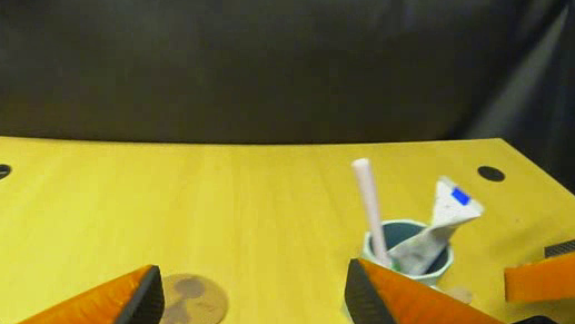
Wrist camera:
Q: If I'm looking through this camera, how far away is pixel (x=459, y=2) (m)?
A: 0.513 metres
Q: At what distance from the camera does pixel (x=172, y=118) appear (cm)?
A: 55.6 centimetres
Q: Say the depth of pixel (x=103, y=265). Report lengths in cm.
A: 33.6 centimetres
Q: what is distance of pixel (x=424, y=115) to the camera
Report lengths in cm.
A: 63.4 centimetres
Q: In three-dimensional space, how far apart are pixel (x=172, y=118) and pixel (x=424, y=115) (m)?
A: 0.455 metres
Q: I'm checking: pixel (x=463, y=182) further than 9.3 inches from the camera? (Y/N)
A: Y
